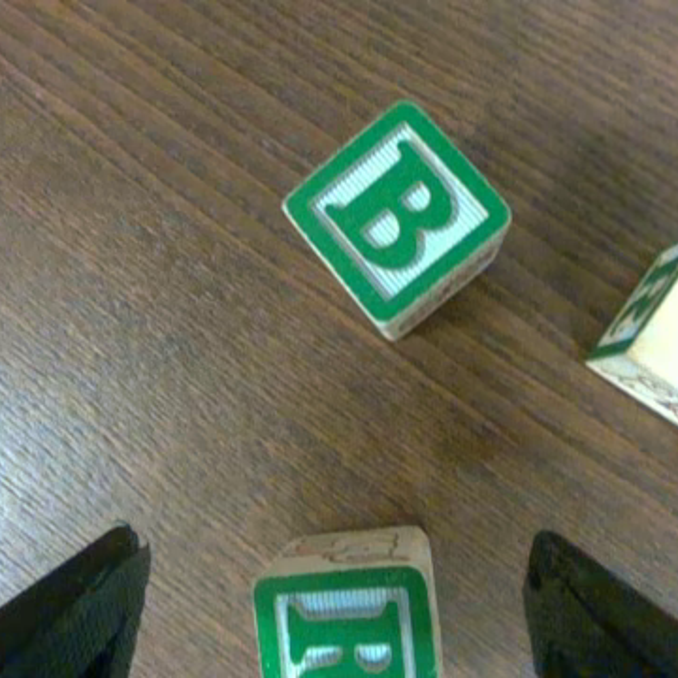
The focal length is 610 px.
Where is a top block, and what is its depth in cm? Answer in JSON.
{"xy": [398, 209], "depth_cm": 10.8}
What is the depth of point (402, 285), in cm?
10.7
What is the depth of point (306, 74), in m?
0.15
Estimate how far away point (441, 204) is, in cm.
10.7
